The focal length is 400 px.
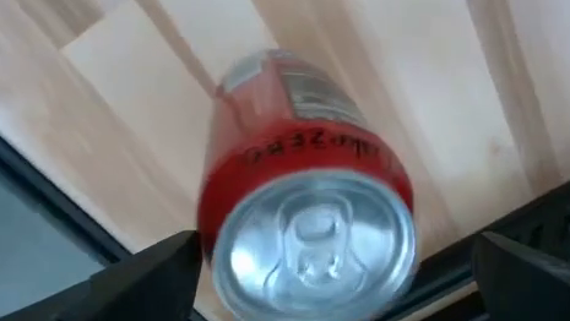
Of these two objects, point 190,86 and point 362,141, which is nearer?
point 362,141

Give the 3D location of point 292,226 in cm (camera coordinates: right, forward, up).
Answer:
(0.2, 10.0, -1.7)

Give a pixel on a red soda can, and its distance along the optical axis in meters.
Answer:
[307, 221], 0.100 meters

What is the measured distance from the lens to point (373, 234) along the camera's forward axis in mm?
104

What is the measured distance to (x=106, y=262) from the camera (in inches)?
9.99

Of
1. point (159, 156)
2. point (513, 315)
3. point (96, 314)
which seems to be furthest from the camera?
point (159, 156)

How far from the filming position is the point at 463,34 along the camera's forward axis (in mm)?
206

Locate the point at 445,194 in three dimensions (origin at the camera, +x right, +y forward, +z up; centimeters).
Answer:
(10.3, 25.0, -2.2)

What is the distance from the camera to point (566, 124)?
235 mm

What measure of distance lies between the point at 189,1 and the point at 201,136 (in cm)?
6.7

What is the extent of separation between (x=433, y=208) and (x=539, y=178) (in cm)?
7.2

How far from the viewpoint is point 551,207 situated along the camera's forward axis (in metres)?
0.247

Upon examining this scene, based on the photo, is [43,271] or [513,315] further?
[43,271]

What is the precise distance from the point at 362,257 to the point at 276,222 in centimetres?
2.7

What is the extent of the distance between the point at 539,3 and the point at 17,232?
0.316 meters

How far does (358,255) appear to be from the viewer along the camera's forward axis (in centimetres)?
10.6

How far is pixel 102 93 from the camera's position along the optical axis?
20.4 cm

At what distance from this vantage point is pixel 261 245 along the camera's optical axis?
0.102 metres
